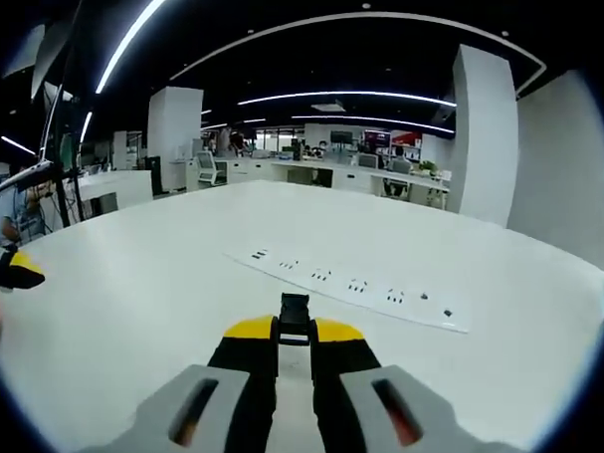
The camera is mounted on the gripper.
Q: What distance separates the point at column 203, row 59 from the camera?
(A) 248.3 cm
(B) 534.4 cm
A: (A) 248.3 cm
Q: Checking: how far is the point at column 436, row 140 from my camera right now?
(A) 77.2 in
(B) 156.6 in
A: (B) 156.6 in
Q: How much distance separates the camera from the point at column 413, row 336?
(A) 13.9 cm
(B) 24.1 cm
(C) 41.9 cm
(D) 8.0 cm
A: (A) 13.9 cm
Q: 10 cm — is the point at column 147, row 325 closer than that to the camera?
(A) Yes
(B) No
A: (B) No
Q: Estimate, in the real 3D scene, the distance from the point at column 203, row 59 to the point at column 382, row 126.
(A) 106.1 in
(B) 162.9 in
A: (B) 162.9 in
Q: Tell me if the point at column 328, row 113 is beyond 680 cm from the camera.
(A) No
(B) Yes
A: (A) No
